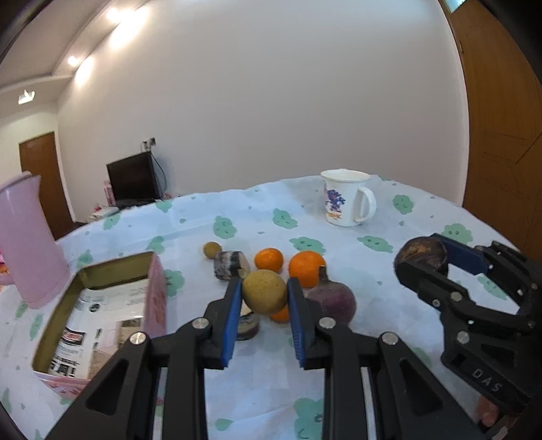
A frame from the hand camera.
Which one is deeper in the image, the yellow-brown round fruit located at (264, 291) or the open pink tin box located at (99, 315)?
The open pink tin box, by depth.

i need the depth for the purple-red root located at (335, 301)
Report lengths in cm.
It's roughly 16.0 cm from the lens.

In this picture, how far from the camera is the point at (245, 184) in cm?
Looks like 147.3 cm.

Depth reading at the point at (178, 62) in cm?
It's roughly 120.3 cm from the lens.

